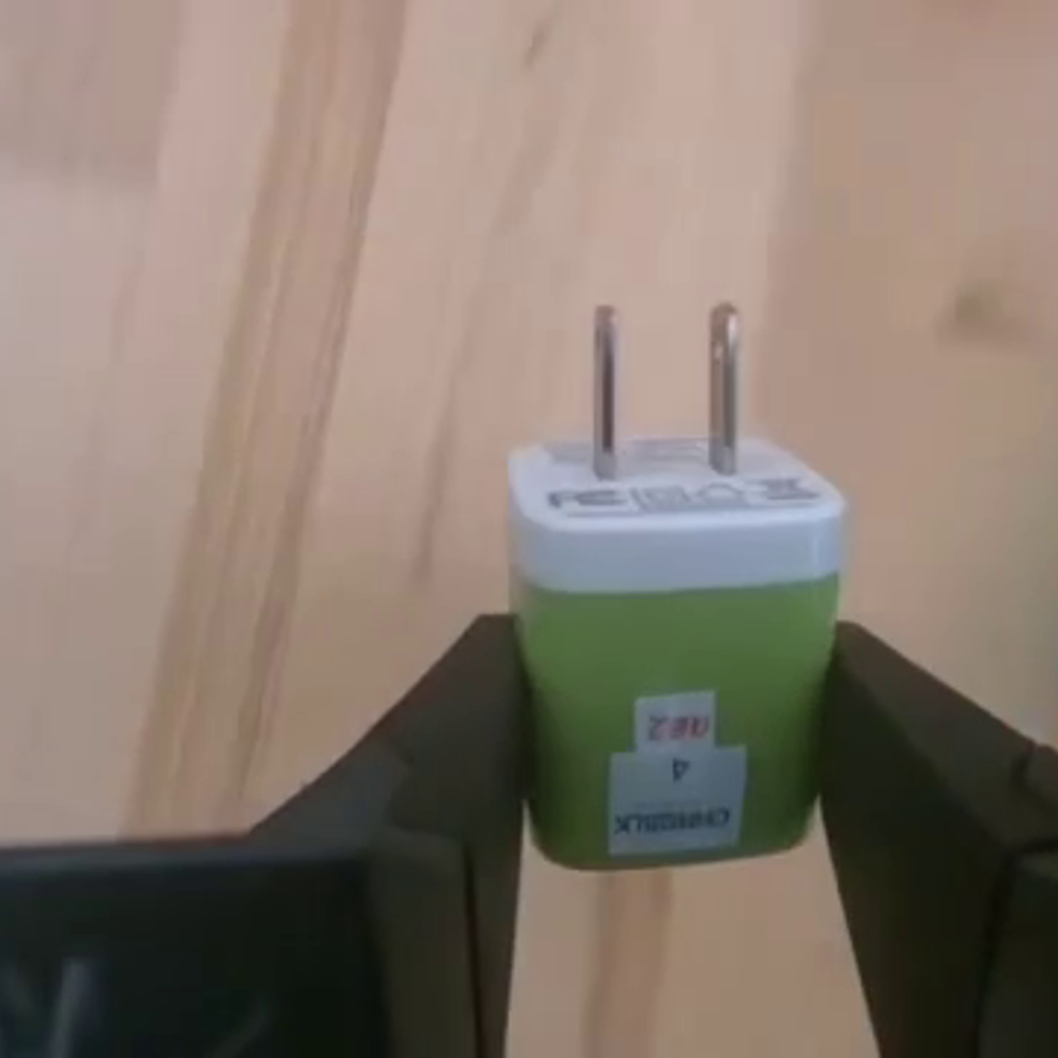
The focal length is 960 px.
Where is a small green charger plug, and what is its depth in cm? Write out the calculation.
Position in the image: (680, 530)
Edges: (516, 592), (839, 581)
Apparent size = √((839 - 516)² + (592 - 581)²) = 323 px
Physical size ≈ 3.1 cm
Distance from the camera = focal length × physical size / apparent size = 960 × 3.1 / 323 = 9.2 cm
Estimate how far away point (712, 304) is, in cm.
22.0
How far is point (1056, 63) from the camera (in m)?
0.239
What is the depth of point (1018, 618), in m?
0.229
